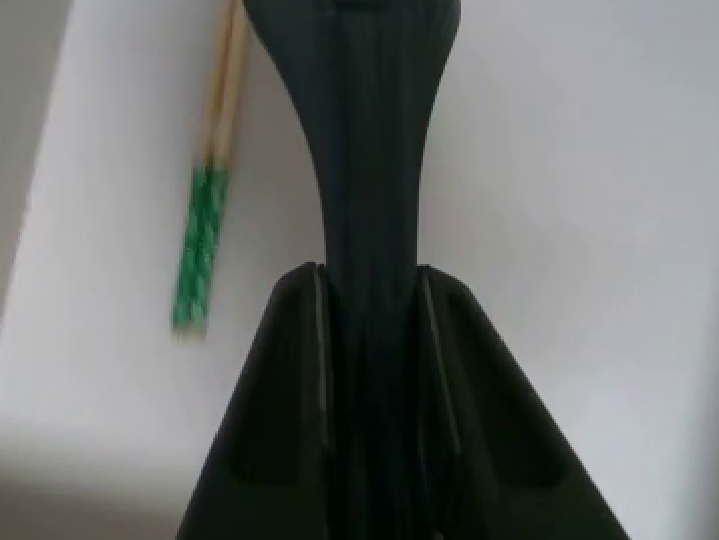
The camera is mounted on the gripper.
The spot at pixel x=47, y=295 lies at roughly 12.0 in from the camera.
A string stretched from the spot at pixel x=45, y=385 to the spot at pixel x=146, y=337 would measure 2.2 in.
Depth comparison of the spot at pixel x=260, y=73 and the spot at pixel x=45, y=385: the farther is the spot at pixel x=45, y=385.
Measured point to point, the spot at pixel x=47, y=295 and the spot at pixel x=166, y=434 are 3.5 in apart.
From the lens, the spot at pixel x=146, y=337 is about 11.9 in away.
